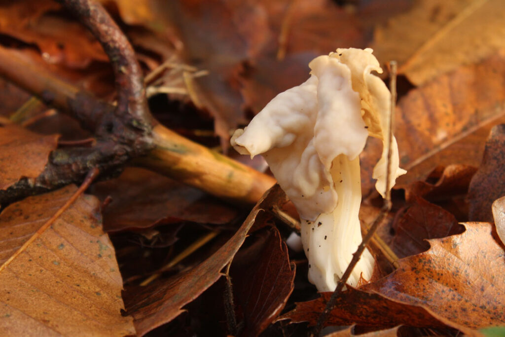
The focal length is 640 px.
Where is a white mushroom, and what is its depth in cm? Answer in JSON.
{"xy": [326, 155], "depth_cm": 15.6}
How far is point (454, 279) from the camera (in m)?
0.164
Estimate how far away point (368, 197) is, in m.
0.207
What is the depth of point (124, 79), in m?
0.207
